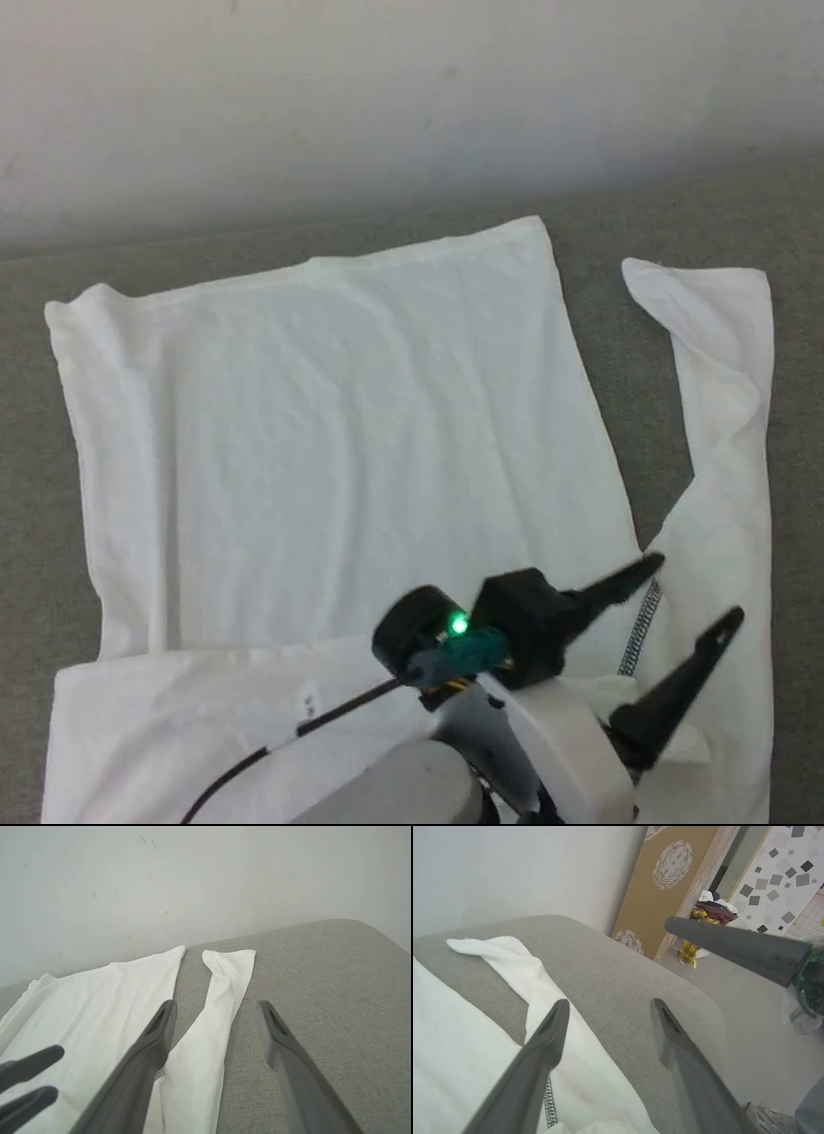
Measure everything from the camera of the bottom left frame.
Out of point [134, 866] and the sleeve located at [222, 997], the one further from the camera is point [134, 866].
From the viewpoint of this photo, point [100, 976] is 451mm away.
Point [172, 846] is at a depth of 450mm.
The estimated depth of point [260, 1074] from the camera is 225mm.
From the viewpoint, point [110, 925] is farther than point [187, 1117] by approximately 378mm.
